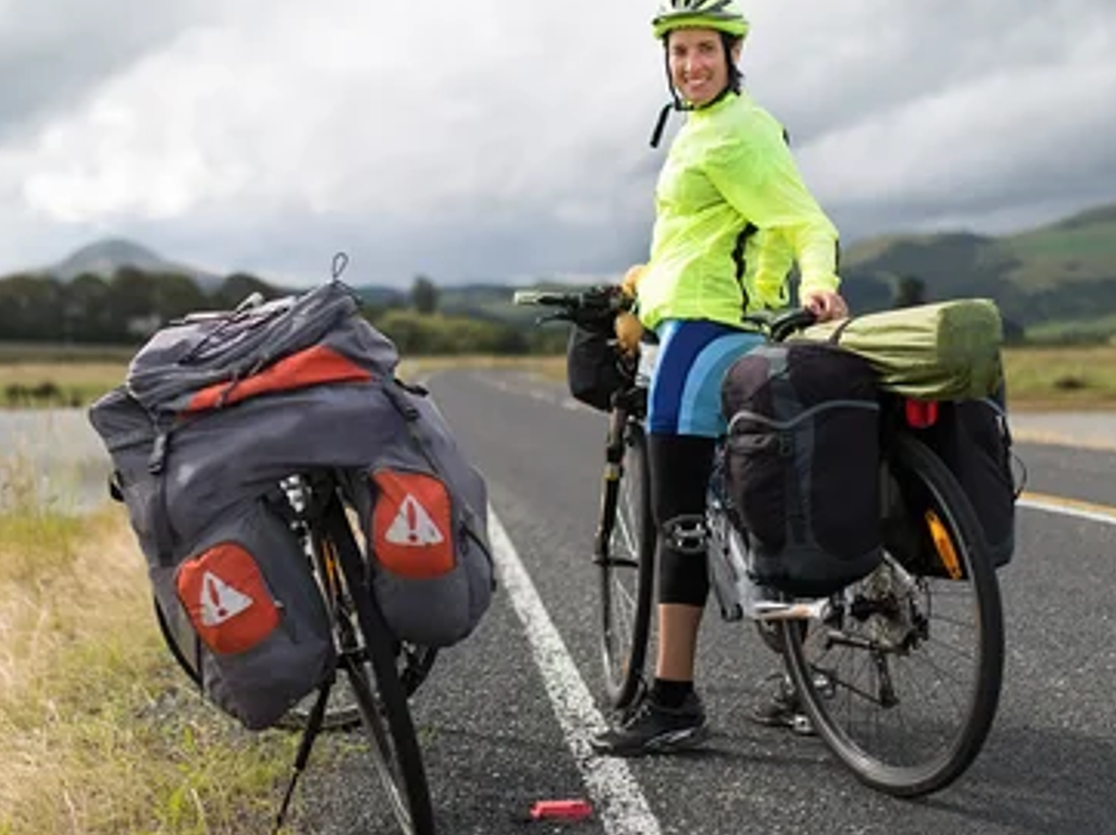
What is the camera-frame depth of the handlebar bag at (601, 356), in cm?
458.2
